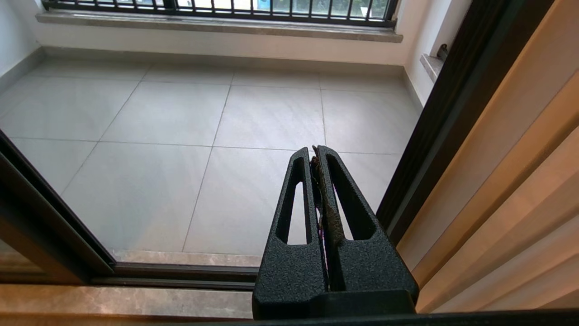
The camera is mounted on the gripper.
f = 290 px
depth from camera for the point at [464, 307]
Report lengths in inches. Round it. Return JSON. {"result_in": 22}
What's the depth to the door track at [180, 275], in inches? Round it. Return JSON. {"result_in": 41}
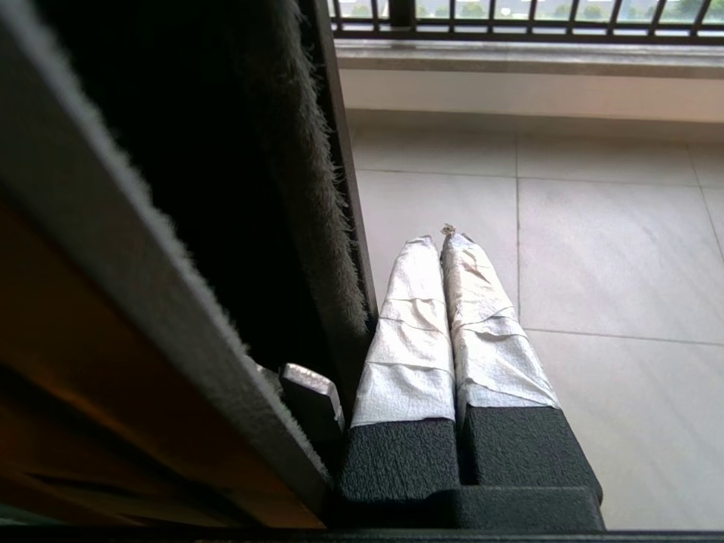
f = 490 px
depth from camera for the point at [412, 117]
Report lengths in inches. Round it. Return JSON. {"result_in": 68}
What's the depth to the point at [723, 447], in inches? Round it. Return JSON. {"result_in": 41}
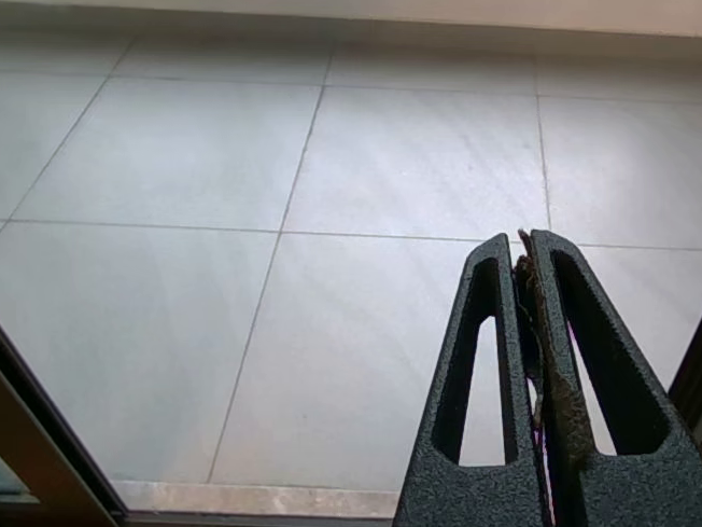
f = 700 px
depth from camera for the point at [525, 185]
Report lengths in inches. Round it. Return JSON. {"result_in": 63}
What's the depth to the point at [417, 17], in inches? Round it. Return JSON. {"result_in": 78}
